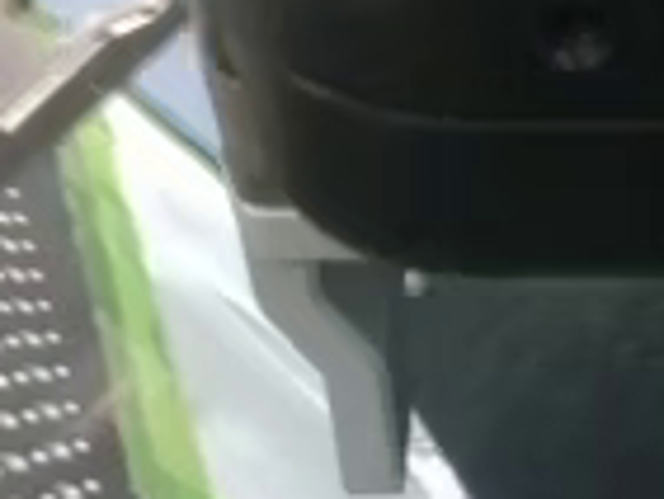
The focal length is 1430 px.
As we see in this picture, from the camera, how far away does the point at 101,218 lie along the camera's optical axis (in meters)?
0.663

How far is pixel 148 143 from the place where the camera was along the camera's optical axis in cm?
85.6

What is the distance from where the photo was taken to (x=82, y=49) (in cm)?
21.2

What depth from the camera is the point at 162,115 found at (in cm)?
93.5

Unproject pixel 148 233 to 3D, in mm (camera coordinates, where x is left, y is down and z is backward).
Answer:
(87, -7, -714)

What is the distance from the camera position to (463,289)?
980 millimetres

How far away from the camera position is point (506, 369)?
3.001 feet

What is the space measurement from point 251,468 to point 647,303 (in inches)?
14.64

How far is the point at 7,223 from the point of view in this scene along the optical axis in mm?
566

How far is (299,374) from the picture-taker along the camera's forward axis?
77.2cm

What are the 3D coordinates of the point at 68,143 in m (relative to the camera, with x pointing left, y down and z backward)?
(0.122, -0.049, -0.711)

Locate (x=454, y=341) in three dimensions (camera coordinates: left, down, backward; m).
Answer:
(-0.081, 0.061, -0.957)

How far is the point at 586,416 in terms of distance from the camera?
86.9 cm
